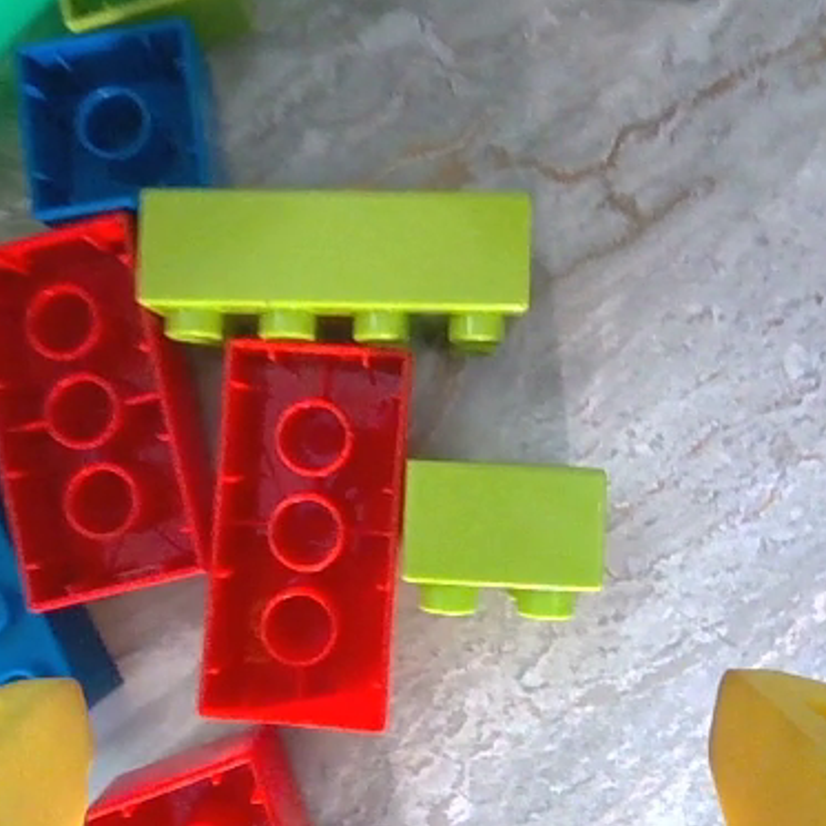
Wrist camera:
If a gradient fades the image to black at its bottom edge, which of the long lime green lego at [286, 257] or the small lime green lego at [488, 523] would be dimmed more?
Answer: The small lime green lego
If a flashlight at the small lime green lego at [488, 523] were aimed straight at the long lime green lego at [286, 257], which way across the photo would its beam point, right or left?
Answer: Left
If I want to set a napkin beside the long lime green lego at [286, 257] on the side away from the small lime green lego at [488, 523], which side of the long lime green lego at [286, 257] is that in the image, right or left?
Answer: Left
Rotate this image 180 degrees: would the small lime green lego at [488, 523] then appear higher than the long lime green lego at [286, 257]?
Answer: Yes
